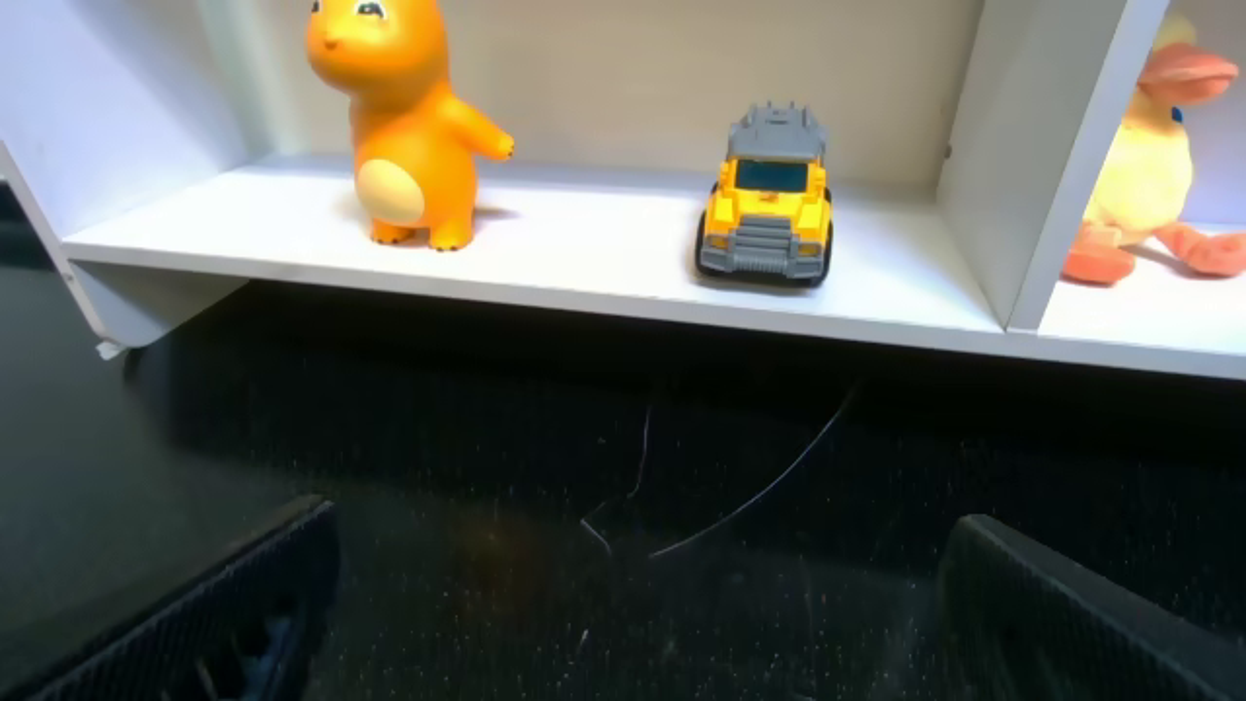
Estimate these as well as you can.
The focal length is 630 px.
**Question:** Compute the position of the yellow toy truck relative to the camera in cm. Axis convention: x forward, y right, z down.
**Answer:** (28.0, 7.0, -5.4)

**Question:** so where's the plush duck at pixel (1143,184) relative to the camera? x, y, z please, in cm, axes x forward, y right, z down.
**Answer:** (29.7, 25.4, -8.0)

